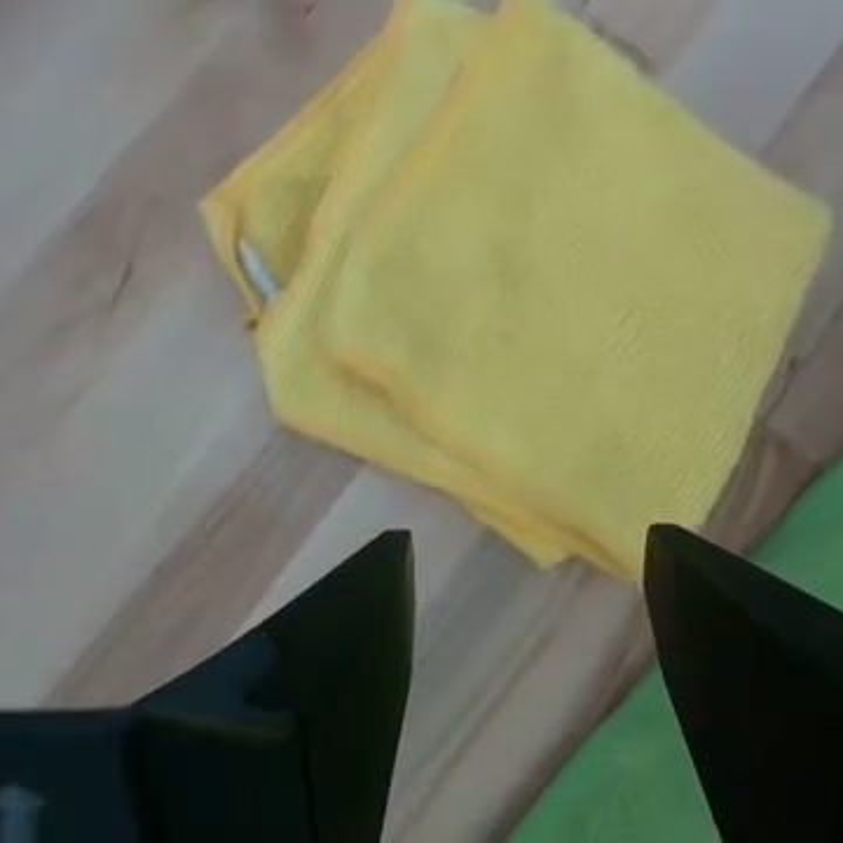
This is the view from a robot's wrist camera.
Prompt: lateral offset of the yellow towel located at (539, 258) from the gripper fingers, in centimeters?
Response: Right: 1.8 cm.

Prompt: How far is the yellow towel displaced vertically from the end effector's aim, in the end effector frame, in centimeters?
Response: Up: 2.2 cm.

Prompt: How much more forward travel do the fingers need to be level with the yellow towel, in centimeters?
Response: Around 16.6 cm.

